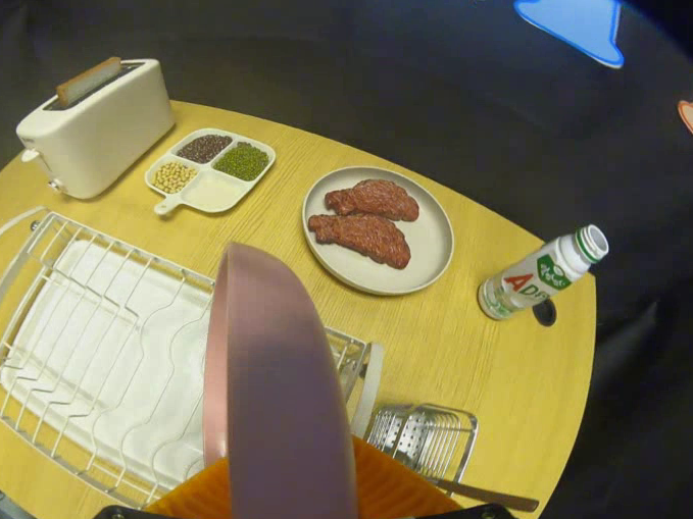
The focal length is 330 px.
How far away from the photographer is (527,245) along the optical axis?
50.0cm

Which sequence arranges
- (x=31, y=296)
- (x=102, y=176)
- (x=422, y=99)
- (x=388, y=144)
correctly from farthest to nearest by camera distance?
(x=388, y=144), (x=422, y=99), (x=102, y=176), (x=31, y=296)

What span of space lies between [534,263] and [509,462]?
278 mm

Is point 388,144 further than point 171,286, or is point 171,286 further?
point 388,144

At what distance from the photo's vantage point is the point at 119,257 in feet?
1.099

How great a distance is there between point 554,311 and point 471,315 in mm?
168

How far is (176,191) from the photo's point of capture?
397mm

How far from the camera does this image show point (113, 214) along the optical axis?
0.373 metres

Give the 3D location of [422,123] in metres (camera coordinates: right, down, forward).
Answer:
(0.121, -0.244, 0.474)

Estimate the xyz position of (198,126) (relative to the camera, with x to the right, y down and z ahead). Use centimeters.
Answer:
(-23.9, -27.0, 49.1)

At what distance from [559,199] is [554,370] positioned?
311mm

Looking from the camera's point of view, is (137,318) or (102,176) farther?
(102,176)

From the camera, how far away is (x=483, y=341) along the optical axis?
0.388 m

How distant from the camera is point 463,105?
422mm

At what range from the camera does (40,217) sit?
13.54 inches

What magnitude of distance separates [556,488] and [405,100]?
0.693 metres

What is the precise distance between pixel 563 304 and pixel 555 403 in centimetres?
18.0

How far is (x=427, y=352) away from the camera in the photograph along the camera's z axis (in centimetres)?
36.3

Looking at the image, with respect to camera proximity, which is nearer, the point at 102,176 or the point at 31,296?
the point at 31,296

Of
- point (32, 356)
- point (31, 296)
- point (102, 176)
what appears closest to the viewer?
point (32, 356)

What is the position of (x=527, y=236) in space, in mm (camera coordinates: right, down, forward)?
(308, -56, 512)

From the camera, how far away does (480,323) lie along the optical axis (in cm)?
40.0

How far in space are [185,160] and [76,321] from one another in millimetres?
292
